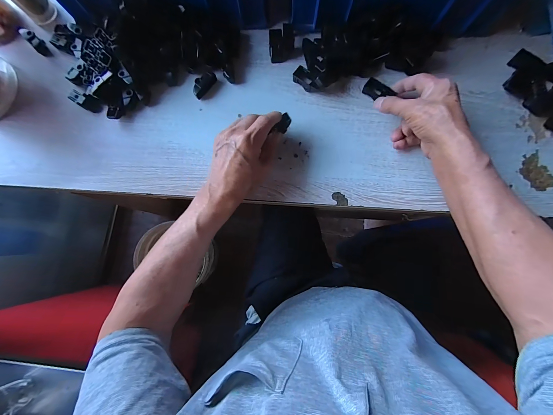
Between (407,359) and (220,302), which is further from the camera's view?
(220,302)

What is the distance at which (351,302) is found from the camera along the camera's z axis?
0.377 meters

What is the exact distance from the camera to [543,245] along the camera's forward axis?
24.2 centimetres

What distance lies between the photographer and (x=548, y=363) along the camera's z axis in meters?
0.211

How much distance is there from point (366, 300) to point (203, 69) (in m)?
0.447

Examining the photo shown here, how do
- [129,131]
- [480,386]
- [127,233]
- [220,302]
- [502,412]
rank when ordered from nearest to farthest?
1. [502,412]
2. [480,386]
3. [129,131]
4. [220,302]
5. [127,233]

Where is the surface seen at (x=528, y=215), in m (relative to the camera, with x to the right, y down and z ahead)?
(0.263, 0.009, 0.254)

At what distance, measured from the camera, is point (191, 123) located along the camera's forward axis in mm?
401

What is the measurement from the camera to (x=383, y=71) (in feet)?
1.331

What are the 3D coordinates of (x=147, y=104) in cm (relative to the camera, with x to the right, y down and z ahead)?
(-21.2, -16.9, 40.0)

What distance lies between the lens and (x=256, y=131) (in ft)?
1.029

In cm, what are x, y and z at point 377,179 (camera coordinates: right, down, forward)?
(15.7, -4.3, 38.0)

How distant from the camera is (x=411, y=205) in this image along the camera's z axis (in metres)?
0.369

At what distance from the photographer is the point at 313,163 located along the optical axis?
38.8 cm

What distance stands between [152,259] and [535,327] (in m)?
0.431

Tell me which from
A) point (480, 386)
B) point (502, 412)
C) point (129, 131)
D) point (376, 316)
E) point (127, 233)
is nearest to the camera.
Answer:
point (502, 412)

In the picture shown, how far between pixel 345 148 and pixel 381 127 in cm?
6.8

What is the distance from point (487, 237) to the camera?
0.880 feet

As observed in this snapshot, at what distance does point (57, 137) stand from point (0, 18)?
230mm

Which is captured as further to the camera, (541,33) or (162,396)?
(541,33)

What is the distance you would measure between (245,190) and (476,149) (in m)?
0.280

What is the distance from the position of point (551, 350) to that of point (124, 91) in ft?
1.969
